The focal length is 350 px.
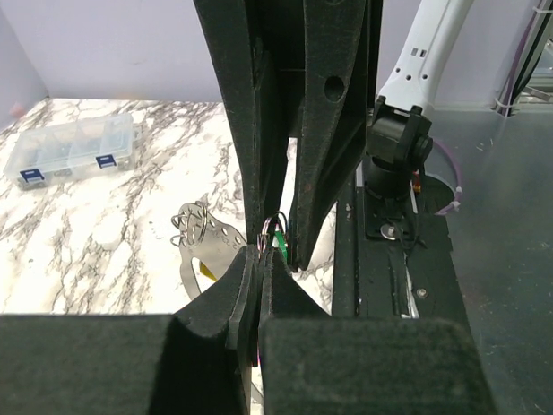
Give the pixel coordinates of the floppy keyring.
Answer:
(193, 223)

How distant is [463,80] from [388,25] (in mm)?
189

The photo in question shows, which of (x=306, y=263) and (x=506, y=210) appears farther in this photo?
(x=506, y=210)

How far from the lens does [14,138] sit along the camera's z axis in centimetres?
72.0

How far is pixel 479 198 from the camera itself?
1.743 ft

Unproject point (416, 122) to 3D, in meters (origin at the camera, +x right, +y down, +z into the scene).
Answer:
(0.168, -0.102, 0.421)

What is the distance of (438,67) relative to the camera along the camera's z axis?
0.413 meters

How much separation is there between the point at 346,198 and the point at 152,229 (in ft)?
0.975

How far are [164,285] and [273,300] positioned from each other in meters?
0.395

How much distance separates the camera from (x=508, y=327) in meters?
0.385

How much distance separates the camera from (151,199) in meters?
0.565

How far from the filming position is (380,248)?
0.475 m

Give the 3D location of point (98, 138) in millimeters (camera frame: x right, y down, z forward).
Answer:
(-344, -133, 676)

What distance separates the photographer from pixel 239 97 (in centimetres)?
14.4

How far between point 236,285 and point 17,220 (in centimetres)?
59.4

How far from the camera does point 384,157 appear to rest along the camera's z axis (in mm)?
459

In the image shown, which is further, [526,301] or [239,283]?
[526,301]

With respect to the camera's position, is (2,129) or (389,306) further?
(2,129)
